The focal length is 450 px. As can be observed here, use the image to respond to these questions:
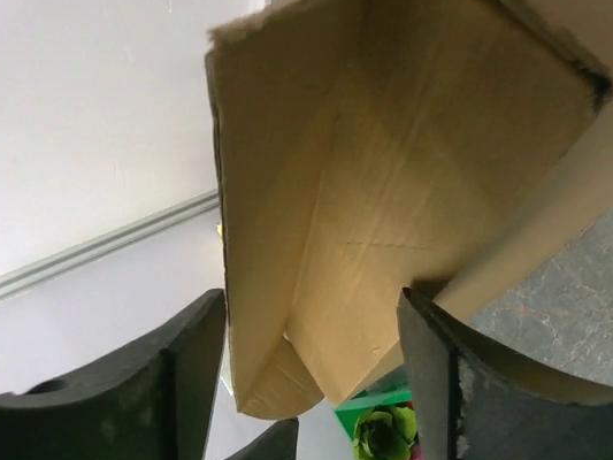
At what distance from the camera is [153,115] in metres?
0.623

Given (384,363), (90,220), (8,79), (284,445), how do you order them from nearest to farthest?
(384,363), (284,445), (8,79), (90,220)

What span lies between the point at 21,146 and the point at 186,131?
22.3 centimetres

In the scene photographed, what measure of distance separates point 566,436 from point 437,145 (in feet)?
0.245

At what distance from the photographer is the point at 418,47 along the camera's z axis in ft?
0.332

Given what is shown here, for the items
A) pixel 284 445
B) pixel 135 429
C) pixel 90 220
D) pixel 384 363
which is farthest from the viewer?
pixel 90 220

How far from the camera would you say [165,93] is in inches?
23.44

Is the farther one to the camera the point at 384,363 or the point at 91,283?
the point at 91,283

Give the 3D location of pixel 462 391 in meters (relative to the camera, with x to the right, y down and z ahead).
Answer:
(0.031, 0.032, 0.086)

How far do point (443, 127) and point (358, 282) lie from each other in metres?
0.084

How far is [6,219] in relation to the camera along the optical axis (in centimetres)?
65.1

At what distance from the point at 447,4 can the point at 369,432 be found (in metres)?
0.564

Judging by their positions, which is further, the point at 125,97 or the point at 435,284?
the point at 125,97

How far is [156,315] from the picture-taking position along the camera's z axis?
82.7cm

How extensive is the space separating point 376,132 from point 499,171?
0.038 m

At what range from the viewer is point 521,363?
0.084 meters

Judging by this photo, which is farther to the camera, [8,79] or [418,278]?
[8,79]

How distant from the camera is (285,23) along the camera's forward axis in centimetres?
9.0

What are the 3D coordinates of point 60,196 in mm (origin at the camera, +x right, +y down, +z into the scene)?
(-363, -50, 670)

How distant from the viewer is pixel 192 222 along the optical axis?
3.005 feet

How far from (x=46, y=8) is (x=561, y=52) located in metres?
0.473

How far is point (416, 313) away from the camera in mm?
123

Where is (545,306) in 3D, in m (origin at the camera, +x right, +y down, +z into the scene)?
(0.184, 0.059, 0.338)
